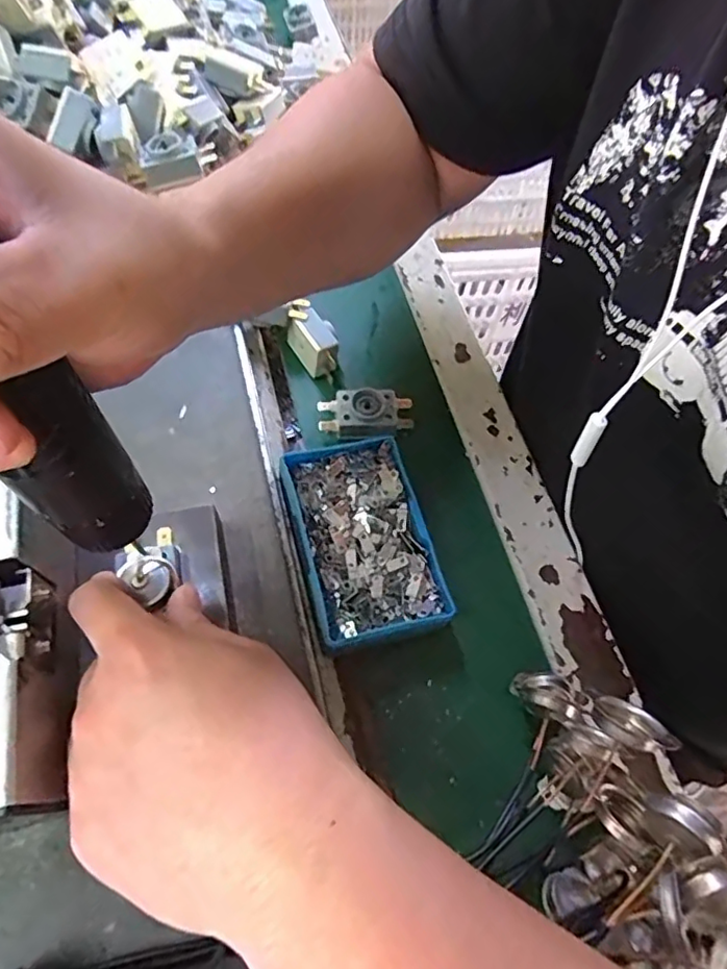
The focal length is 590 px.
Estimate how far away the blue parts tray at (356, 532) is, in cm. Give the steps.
Opposite edges: (341, 443), (392, 640)
True size ≈ 11.6 cm
Apparent size = sqrt((392 - 341)^2 + (640 - 443)^2) = 203 px
Depth = focal length * true size / apparent size = 590 * 11.6 / 203 = 33.7 cm
